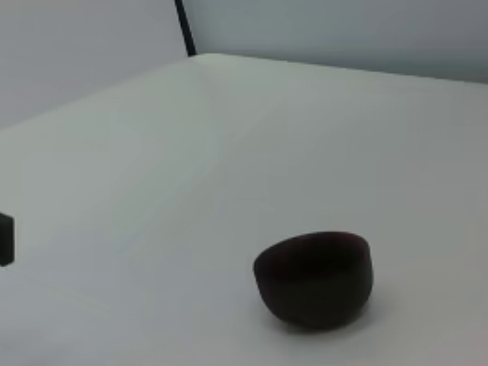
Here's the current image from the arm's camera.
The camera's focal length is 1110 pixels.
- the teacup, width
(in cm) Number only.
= 4.8
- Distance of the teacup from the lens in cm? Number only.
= 47.0
